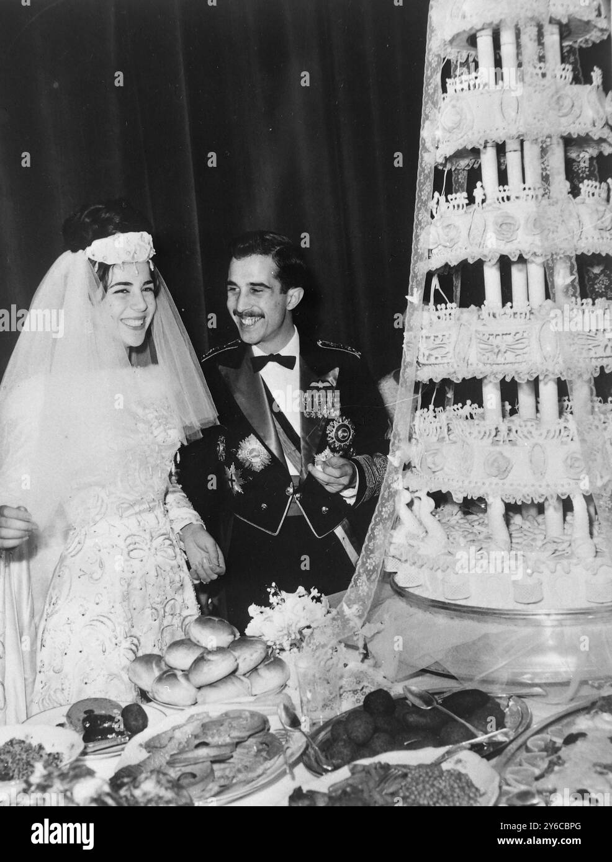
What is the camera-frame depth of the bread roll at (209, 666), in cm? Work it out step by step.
Edges: (188, 679), (234, 655)
Physical span across the line of sight ≈ 15.4 cm
Apparent span = √((234 - 188)² + (679 - 655)²) = 52 px
Focal length ≈ 760 px
Depth = focal length × physical span / apparent span = 760 × 15.4 / 52 = 225.1 cm
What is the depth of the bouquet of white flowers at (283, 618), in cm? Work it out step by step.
Edges: (248, 611), (332, 611)
Physical span across the line of sight ≈ 29.6 cm
Apparent span = 332 - 248 = 84 px
Depth = focal length × physical span / apparent span = 760 × 29.6 / 84 = 267.8 cm
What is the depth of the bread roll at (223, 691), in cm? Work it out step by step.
Edges: (197, 695), (250, 683)
Physical span across the line of sight ≈ 16.1 cm
Apparent span = √((250 - 197)² + (695 - 683)²) = 54 px
Depth = focal length × physical span / apparent span = 760 × 16.1 / 54 = 226.6 cm
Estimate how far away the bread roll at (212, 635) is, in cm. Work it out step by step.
Edges: (187, 633), (238, 633)
Physical span across the line of sight ≈ 16.5 cm
Apparent span = 238 - 187 = 51 px
Depth = focal length × physical span / apparent span = 760 × 16.5 / 51 = 245.9 cm
